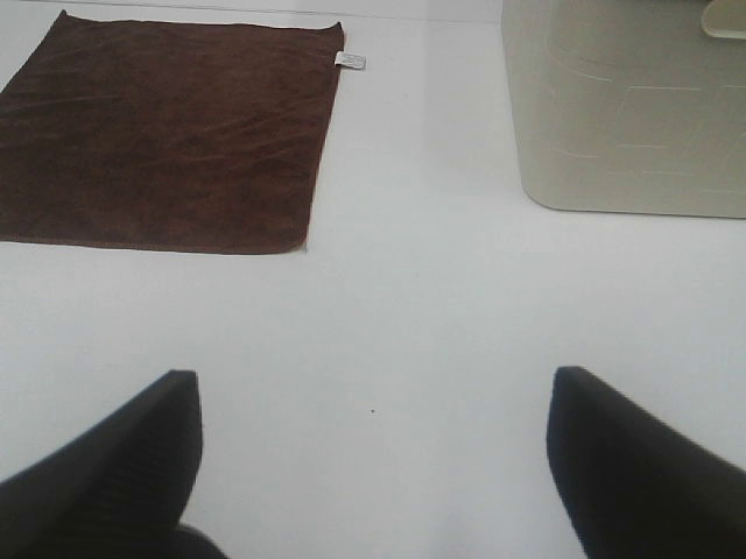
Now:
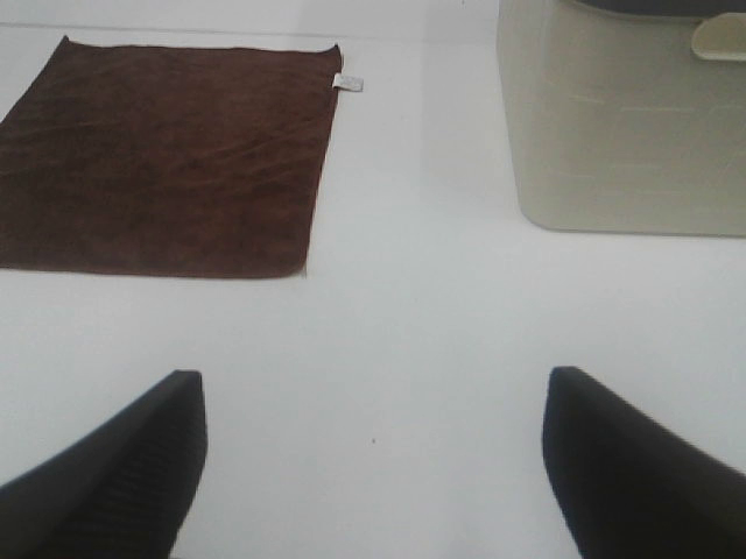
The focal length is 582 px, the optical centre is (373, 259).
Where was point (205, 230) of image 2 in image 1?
[205, 205]
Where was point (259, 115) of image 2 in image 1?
[260, 92]
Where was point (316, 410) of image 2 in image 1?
[316, 385]
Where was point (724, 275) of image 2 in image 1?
[725, 258]
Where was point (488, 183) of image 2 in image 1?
[491, 163]
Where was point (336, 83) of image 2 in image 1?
[338, 61]
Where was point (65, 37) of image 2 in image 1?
[63, 12]
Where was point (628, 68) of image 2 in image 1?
[637, 44]
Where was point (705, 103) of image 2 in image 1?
[712, 82]
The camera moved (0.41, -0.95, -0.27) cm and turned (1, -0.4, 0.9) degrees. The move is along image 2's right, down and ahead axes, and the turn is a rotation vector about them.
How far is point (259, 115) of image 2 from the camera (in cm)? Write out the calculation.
Match in image 1: (260, 92)
Lens distortion: small
Corrected for the turn = (260, 92) rotated by (-1, 0.4, -0.9) degrees = (262, 105)
Parallax in y = 105 - 115 = -10 px
Pixels from centre = 105 - 259 = -154 px
Depth = (focal length * move down - pixels from centre * move ahead) / parallax = (582 * (-0.95) - (-154) * (-0.27)) / (-10) = (-552.9 - 41.58) / (-10) = -594.48 / (-10) = 59.4 cm
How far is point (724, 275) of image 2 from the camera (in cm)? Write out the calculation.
Match in image 1: (725, 258)
Lens distortion: small
Corrected for the turn = (725, 258) rotated by (-1, 0.4, -0.9) degrees = (731, 263)
Parallax in y = 263 - 275 = -12 px
Pixels from centre = 263 - 259 = 4 px
Depth = (focal length * move down - pixels from centre * move ahead) / parallax = (582 * (-0.95) - 4 * (-0.27)) / (-12) = (-552.9 - (-1.08)) / (-12) = -551.82 / (-12) = 46.0 cm
